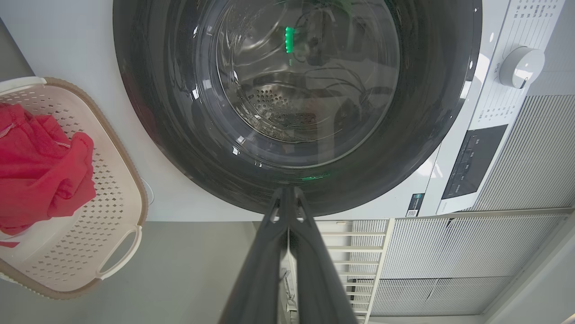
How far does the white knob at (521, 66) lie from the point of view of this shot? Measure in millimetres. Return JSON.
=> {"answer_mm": 301}
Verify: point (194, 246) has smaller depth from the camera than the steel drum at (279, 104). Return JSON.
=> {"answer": false}
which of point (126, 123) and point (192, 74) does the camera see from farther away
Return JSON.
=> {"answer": "point (126, 123)"}
